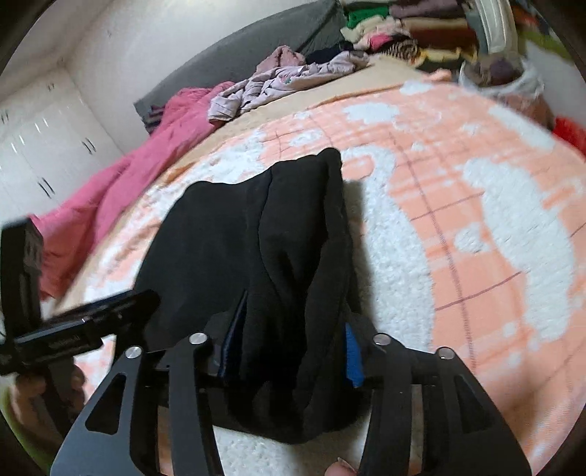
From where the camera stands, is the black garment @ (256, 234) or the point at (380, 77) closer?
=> The black garment @ (256, 234).
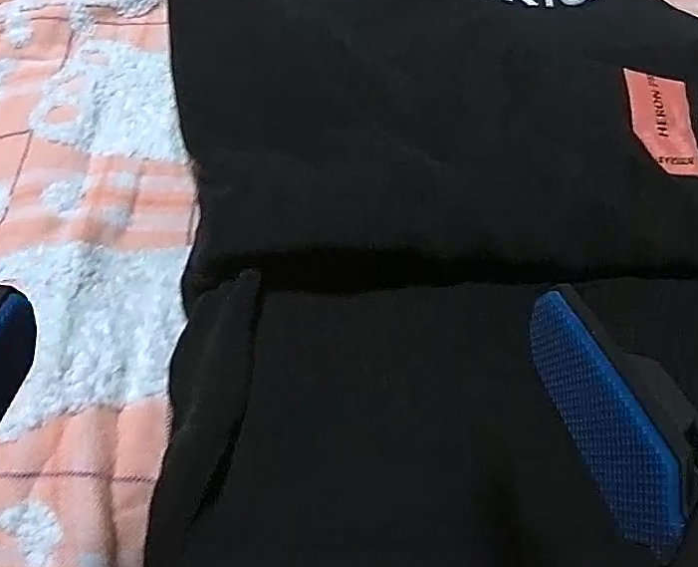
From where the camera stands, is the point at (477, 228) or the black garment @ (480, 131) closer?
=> The point at (477, 228).
